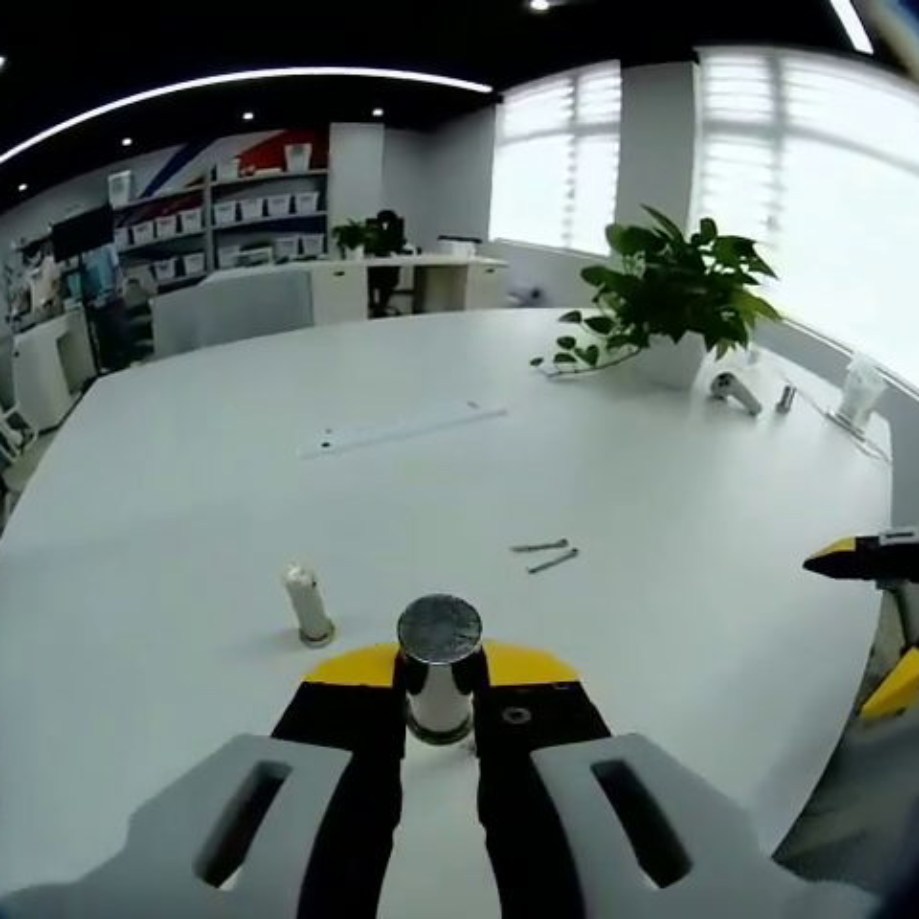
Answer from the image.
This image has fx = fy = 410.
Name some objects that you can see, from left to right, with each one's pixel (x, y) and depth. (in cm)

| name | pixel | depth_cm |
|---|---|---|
| white storage bin | [190, 219] | 345.2 |
| white storage bin | [251, 207] | 369.3 |
| white storage bin | [278, 207] | 384.1 |
| white storage bin | [284, 247] | 415.2 |
| white storage bin | [297, 156] | 356.8 |
| white storage bin | [305, 203] | 395.3 |
| white storage bin | [313, 246] | 428.4 |
| white cylindrical bottle | [316, 628] | 25.2 |
| green potted plant | [351, 238] | 282.4 |
| green potted plant | [671, 299] | 58.6 |

